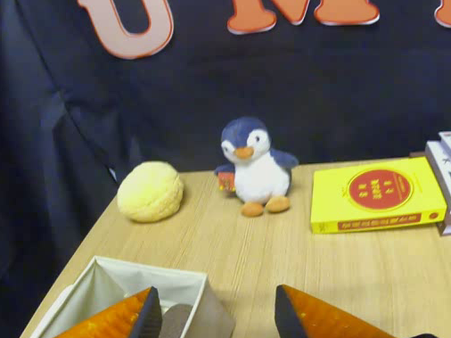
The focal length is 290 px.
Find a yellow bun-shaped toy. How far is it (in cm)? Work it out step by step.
Position in the image: (151, 190)
Endpoints: (118, 191), (183, 191)
Size in the image = 183 - 118 = 65 px
Physical size ≈ 15.2 cm
Depth = focal length × physical size / size in the image = 290 × 15.2 / 65 = 67.8 cm
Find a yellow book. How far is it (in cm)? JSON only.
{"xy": [381, 194], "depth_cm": 50.0}
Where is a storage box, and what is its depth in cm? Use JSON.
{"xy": [111, 279], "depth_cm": 42.2}
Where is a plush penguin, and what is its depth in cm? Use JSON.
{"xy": [258, 168], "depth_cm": 59.4}
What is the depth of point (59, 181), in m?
0.94
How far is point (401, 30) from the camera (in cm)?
49.6
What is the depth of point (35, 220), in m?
0.89
